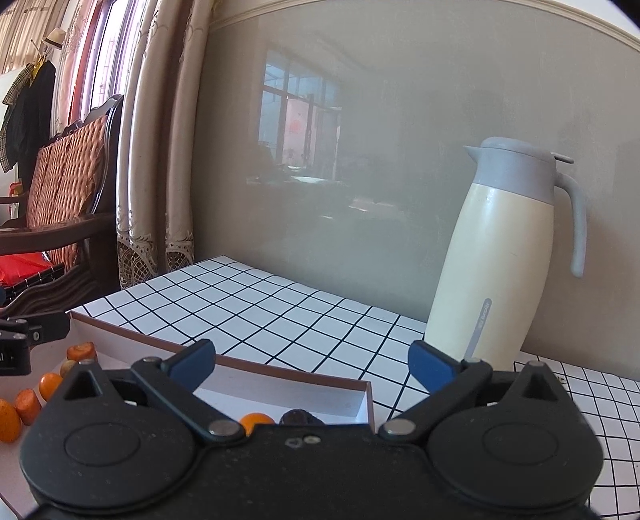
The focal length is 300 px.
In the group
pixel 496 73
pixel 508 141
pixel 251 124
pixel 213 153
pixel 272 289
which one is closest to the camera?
pixel 508 141

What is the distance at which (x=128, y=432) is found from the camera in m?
0.05

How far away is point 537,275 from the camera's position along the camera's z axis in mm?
259

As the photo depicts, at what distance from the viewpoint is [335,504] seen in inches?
1.48

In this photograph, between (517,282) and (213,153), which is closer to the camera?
(517,282)

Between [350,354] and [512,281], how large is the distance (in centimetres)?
20.7

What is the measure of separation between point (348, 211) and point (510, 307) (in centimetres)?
29.8

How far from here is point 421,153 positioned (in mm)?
401

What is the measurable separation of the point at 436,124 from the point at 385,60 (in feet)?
0.45

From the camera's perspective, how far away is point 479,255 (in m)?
0.28

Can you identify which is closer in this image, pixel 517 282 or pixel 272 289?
pixel 517 282

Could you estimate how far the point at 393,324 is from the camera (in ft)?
1.39

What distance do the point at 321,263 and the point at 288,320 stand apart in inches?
6.08

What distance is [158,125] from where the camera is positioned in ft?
1.68

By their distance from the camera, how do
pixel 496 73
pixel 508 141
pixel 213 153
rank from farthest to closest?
pixel 213 153 → pixel 496 73 → pixel 508 141

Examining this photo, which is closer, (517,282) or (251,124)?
(517,282)

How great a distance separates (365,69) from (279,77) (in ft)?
0.57

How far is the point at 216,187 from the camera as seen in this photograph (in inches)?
24.10

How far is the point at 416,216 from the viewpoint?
430mm

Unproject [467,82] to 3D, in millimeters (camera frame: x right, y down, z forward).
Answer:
(227, -281, 332)

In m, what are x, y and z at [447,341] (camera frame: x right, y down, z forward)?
(0.157, 0.082, 0.321)

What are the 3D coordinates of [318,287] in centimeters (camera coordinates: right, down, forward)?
(0.8, 2.8, 54.5)

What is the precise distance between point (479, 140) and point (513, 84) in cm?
11.4
